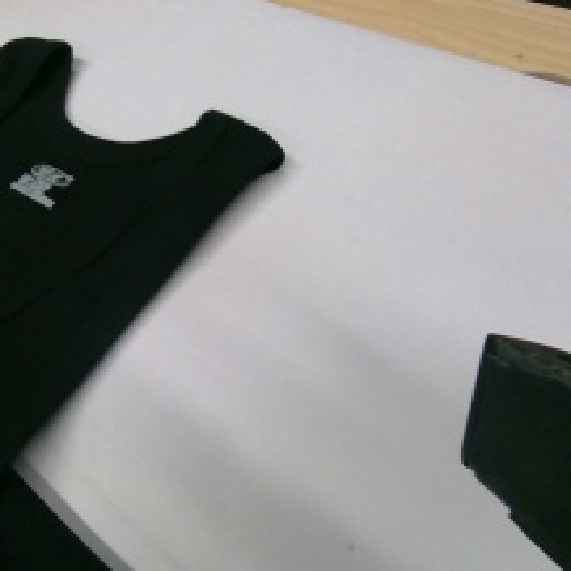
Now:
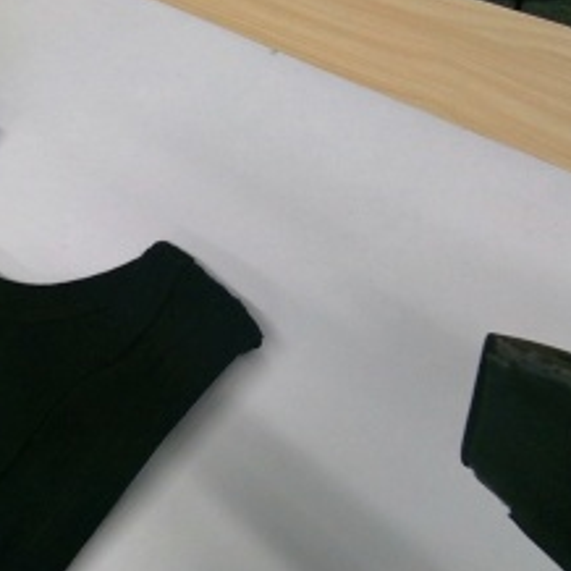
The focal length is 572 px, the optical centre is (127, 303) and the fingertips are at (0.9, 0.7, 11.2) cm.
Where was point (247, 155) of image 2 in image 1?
[268, 64]
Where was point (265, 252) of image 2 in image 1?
[283, 116]
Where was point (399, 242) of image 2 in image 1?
[377, 107]
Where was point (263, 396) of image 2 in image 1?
[277, 203]
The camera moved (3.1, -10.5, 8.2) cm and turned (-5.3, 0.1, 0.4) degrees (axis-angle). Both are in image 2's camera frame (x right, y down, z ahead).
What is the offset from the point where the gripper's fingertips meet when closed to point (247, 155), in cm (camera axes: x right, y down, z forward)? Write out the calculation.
In image 1: (268, 64)
Lens distortion: small
Corrected for the turn = (268, 64) rotated by (5.3, -0.1, -0.4) degrees = (271, -2)
Disparity in y = -2 - 155 = -157 px
Pixels from centre = -2 - 303 = -305 px
Depth = (focal length · move down - pixels from centre · move ahead) / disparity = (572 · (-10.5) - (-305) · 8.2) / (-157) = (-6006 - (-2501)) / (-157) = -3505 / (-157) = 22.3 cm
Right of the camera = (x - centre x) · depth / focal length = (247 - 127) · 22.3 / 572 = 4.7 cm
Down from the camera = (y - centre y) · depth / focal length = (155 - 303) · 22.3 / 572 = -5.8 cm
Offset = (right, down, depth) - fingertips = (4.7, -5.8, 22.3) - (0.9, 0.7, 11.2) = (3.8, -6.5, 11.1) cm
Between the fingers? no
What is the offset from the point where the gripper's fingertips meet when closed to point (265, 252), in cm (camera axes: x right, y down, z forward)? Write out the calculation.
In image 1: (283, 116)
Lens distortion: small
Corrected for the turn = (283, 116) rotated by (5.3, -0.1, -0.4) degrees = (286, 54)
Disparity in y = 54 - 252 = -198 px
Pixels from centre = 54 - 303 = -249 px
Depth = (focal length · move down - pixels from centre · move ahead) / disparity = (572 · (-10.5) - (-249) · 8.2) / (-198) = (-6006 - (-2041.8)) / (-198) = -3964.2 / (-198) = 20.0 cm
Right of the camera = (x - centre x) · depth / focal length = (265 - 127) · 20.0 / 572 = 4.8 cm
Down from the camera = (y - centre y) · depth / focal length = (252 - 303) · 20.0 / 572 = -1.8 cm
Offset = (right, down, depth) - fingertips = (4.8, -1.8, 20.0) - (0.9, 0.7, 11.2) = (3.9, -2.5, 8.8) cm
Between the fingers? no
